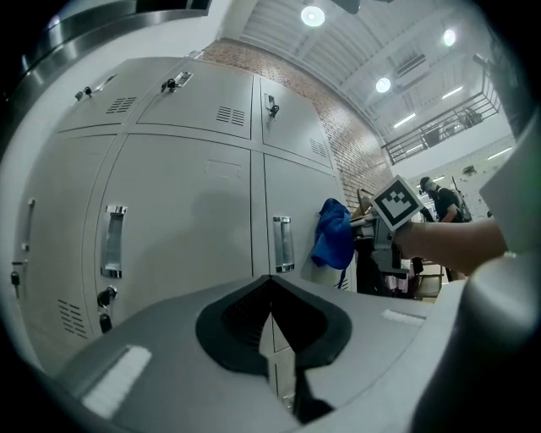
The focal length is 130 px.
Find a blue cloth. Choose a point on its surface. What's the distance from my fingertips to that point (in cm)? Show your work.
Where the fingertips would meet: pixel (280, 274), depth ≈ 11.0 cm
Blue cloth: pixel (333, 250), depth ≈ 22.7 cm
Ahead = object depth - fingertip depth = 22.7 - 11.0 = 11.7 cm
Right of the fingertips ≈ 11.2 cm
Down from the fingertips ≈ 1.5 cm
Total distance = √(ahead² + right² + down²) = √(11.7² + 11.2² + 1.5²) = 16.3 cm
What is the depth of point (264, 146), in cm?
28.3
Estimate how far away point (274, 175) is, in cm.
27.4
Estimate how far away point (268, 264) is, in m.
0.217
